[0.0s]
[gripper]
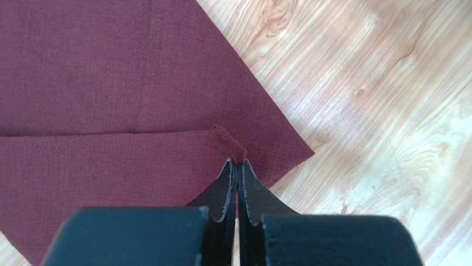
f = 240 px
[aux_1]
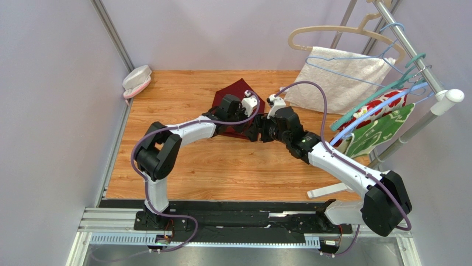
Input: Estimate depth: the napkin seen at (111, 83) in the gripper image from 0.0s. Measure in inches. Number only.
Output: 8.3
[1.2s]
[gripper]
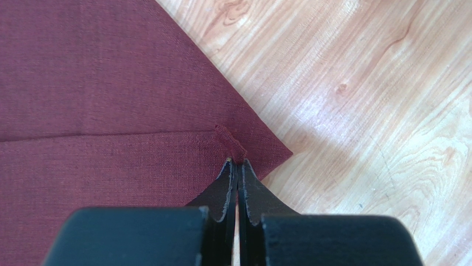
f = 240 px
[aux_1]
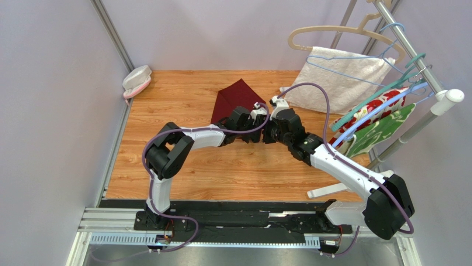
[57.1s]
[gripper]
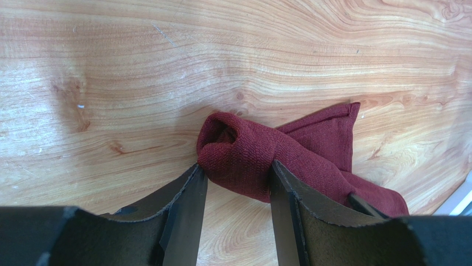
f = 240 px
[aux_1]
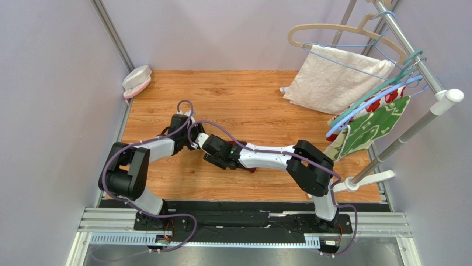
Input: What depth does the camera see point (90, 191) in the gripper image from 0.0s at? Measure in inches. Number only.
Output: 8.0
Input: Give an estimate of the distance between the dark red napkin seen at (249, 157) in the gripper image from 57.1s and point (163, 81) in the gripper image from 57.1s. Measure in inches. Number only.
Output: 2.5
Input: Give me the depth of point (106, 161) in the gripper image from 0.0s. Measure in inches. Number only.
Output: 8.1
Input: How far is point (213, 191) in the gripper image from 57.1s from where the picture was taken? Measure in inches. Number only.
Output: 6.5
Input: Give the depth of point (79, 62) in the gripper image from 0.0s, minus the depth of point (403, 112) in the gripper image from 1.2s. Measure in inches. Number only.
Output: 1.4
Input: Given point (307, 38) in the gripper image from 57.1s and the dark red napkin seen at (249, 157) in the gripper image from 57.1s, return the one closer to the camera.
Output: dark red napkin seen at (249, 157) in the gripper image from 57.1s
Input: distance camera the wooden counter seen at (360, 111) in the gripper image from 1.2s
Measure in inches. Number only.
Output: 6.8
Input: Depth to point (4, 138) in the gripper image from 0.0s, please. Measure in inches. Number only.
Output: 7.7
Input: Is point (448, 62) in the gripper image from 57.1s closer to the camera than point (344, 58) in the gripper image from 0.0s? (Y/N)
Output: N
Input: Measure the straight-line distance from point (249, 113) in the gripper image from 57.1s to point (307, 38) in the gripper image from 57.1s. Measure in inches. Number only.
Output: 2.8
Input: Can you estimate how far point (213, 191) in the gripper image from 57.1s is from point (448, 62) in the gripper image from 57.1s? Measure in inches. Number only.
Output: 13.7
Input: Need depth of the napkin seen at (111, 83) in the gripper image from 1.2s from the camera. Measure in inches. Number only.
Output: 7.0
